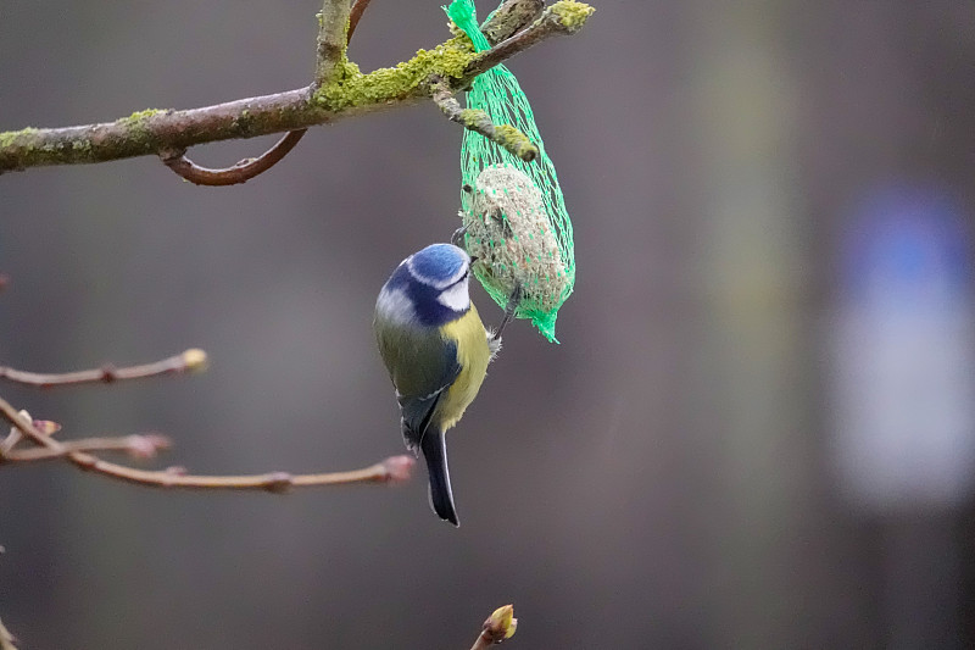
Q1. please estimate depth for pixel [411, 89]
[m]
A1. 0.402 m

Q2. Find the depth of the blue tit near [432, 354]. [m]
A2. 0.522 m

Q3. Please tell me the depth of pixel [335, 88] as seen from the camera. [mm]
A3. 396 mm

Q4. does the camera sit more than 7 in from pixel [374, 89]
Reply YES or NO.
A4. YES

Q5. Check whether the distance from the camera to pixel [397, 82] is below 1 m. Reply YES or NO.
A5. YES

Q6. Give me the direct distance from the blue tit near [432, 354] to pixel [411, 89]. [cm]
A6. 14.6 cm

